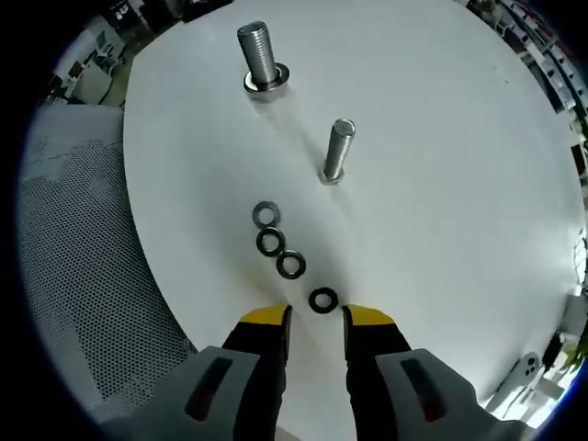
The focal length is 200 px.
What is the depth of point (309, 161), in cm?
12.8
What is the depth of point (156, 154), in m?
0.131
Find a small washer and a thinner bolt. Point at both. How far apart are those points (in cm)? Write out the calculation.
Small washer: at (288, 253), depth ≈ 12.3 cm
Thinner bolt: at (344, 128), depth ≈ 6.9 cm
Difference in the image plane ≈ 6.2 cm
Depth difference = 12.3 − 6.9 = 5.4 cm
Distance = √(difference in the image plane² + depth difference²) = √(6.2² + 5.4²) = 8.2 cm
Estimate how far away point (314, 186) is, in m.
0.127
